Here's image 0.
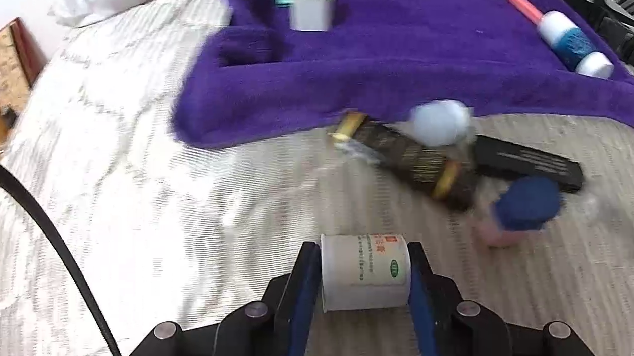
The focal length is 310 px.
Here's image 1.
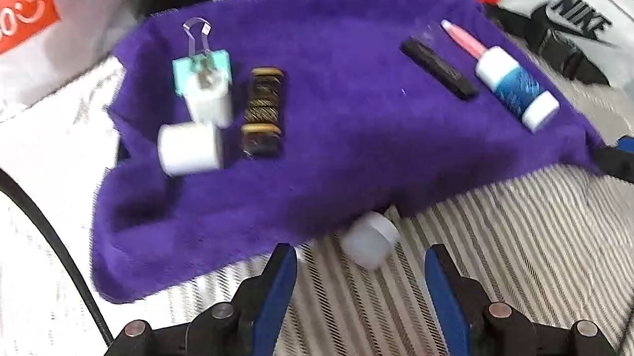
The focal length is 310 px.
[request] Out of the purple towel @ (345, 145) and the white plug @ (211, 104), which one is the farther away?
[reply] purple towel
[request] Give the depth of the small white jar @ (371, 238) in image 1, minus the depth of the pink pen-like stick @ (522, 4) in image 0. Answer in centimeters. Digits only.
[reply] -12.5
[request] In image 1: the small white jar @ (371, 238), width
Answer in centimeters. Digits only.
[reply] 2.8
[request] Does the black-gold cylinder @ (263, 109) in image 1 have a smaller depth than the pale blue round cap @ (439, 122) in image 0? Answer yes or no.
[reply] no
